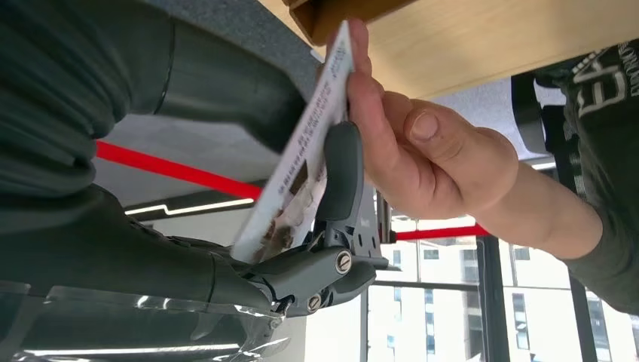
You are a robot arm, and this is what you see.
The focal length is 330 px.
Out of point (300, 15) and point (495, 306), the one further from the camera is point (495, 306).
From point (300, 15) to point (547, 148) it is 98.5 centimetres.
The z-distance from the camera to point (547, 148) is 94.2 centimetres.
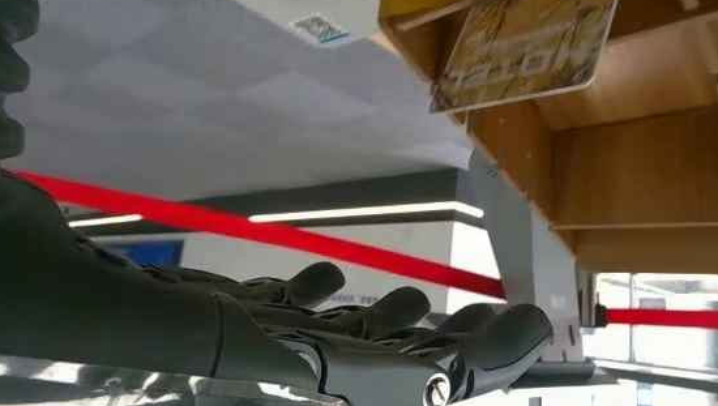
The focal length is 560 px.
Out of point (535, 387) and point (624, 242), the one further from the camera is point (535, 387).
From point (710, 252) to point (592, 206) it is 5.4 centimetres.
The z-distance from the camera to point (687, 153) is 23.4 centimetres.
